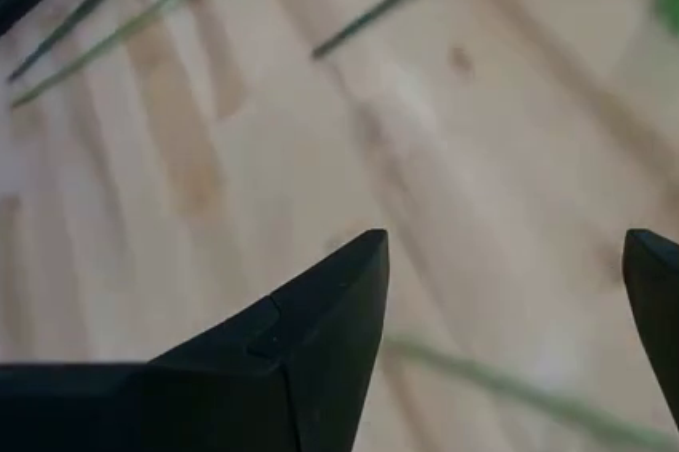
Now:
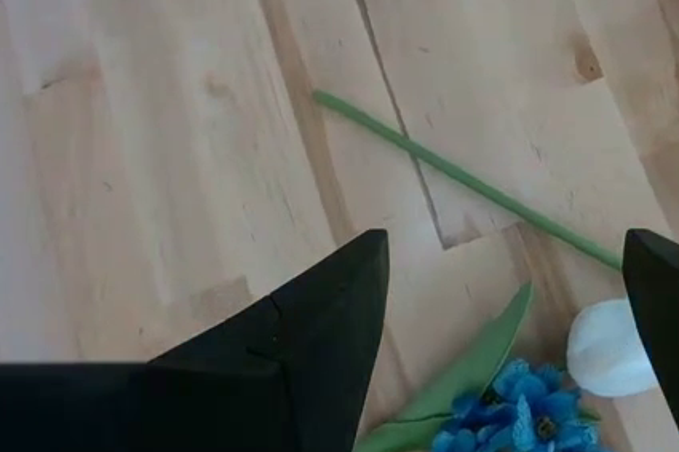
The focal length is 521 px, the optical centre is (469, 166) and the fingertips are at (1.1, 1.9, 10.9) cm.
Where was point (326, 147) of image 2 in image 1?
[409, 391]
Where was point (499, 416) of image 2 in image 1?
out of view
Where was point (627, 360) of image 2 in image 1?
out of view
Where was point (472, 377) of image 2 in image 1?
out of view
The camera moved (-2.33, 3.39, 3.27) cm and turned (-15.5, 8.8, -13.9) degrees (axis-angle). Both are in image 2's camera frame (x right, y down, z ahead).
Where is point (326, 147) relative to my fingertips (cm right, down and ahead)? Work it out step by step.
In image 1: (409, 391)
Lens distortion: small
With the camera's turn undone = (409, 391) rotated by (15.5, -8.8, 13.9) degrees = (299, 215)
Disparity in y = 215 - 147 = 68 px
Pixels from centre = 215 - 166 = 49 px
Depth = (focal length * move down - pixels from centre * move ahead) / disparity = (521 * 3.39 - 49 * 3.27) / 68 = (1766.19 - 160.23) / 68 = 1605.96 / 68 = 23.6 cm
Right of the camera = (x - centre x) * depth / focal length = (326 - 469) * 23.6 / 521 = -6.5 cm
Down from the camera = (y - centre y) * depth / focal length = (147 - 166) * 23.6 / 521 = -0.9 cm
From the fingertips = (right, down, depth) - fingertips = (-6.5, -0.9, 23.6) - (1.1, 1.9, 10.9) = (-7.6, -2.8, 12.7) cm
Between the fingers? no
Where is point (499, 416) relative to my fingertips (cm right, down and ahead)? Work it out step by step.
In image 1: out of view, so can't triangulate
Estimated depth ~ 19.0 cm
Right of the camera = (x - centre x) * depth / focal length = (499 - 469) * 19.0 / 521 = 1.1 cm
Down from the camera = (y - centre y) * depth / focal length = (416 - 166) * 19.0 / 521 = 9.1 cm
From the fingertips = (right, down, depth) - fingertips = (1.1, 9.1, 19.0) - (1.1, 1.9, 10.9) = (0.0, 7.2, 8.1) cm
Between the fingers? no
